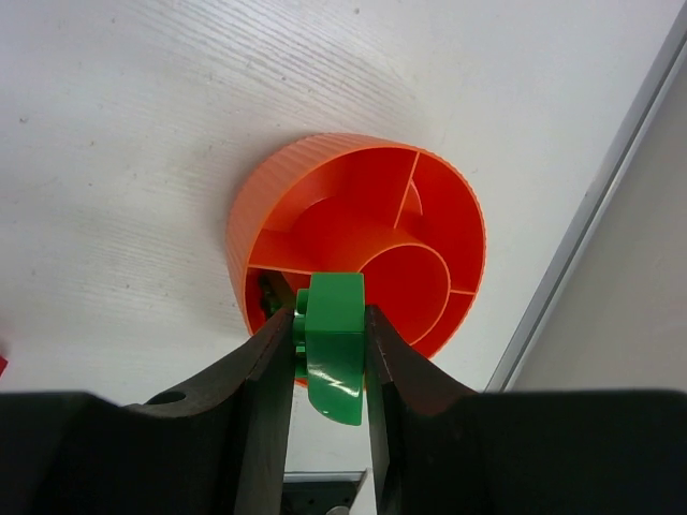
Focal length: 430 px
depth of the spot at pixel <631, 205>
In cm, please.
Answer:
Somewhere near 45 cm.
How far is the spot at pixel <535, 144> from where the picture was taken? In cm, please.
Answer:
I'd estimate 36 cm.
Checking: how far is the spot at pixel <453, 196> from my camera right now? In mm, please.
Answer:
I'd say 266 mm.
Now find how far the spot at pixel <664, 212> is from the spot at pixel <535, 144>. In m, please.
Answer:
approx 0.18 m
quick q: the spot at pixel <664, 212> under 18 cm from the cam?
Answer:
No.
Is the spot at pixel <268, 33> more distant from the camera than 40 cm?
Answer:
No.
